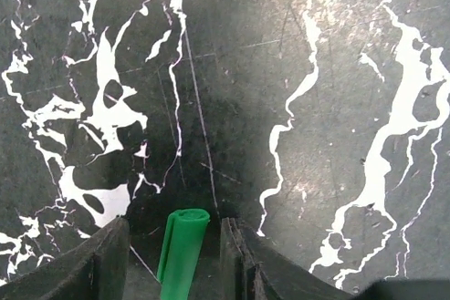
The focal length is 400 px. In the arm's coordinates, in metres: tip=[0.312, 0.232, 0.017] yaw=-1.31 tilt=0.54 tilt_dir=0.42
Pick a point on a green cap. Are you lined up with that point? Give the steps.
Green cap: pixel (188, 220)
Where the gripper would land: (173, 226)
Offset right in the image ~ 0.005 m
Offset up in the image ~ 0.004 m
Image right, in the arm's axes = (cos(yaw), sin(yaw)) = (cos(-1.31), sin(-1.31)) = (0.258, -0.966)
Image up, in the arm's axes = (-sin(yaw), cos(yaw)) = (0.966, 0.258)
Move = offset right * image right + offset up * image up = 0.005 * (0.258, -0.966) + 0.004 * (0.966, 0.258) = (0.005, -0.004) m
New position = tip + move = (0.312, 0.232) + (0.005, -0.004) = (0.317, 0.228) m
Length of the move = sqrt(0.005**2 + (-0.004)**2) = 0.006 m
Lined up (within 0.02 m)? 0.006 < 0.02, so yes
